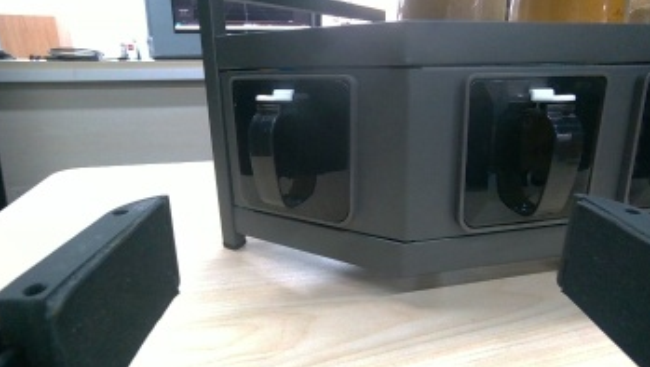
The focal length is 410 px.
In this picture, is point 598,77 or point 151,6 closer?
point 598,77

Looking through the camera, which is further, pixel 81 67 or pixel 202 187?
pixel 81 67

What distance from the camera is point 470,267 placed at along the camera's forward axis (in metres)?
0.189

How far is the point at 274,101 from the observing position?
0.180 m

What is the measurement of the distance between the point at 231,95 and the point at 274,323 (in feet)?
0.372

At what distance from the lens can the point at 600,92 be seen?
0.599 ft

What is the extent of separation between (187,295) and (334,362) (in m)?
0.086

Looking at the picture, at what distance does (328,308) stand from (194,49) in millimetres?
1819

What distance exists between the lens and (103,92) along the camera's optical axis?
1.433 meters

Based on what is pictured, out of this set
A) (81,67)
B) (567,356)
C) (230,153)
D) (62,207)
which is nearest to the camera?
(567,356)

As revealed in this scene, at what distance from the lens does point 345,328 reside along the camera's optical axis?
17.2cm

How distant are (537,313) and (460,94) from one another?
0.343 ft

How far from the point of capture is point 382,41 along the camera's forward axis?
0.528ft

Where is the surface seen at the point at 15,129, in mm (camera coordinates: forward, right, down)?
(1389, -1063, -186)

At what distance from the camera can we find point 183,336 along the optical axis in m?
0.168

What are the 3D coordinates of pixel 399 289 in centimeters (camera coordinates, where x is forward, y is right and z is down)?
(20.3, 3.7, 5.3)

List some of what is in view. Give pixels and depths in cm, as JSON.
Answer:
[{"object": "rack", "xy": [399, 146], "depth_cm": 16.8}]

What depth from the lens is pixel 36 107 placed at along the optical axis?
4.550 feet
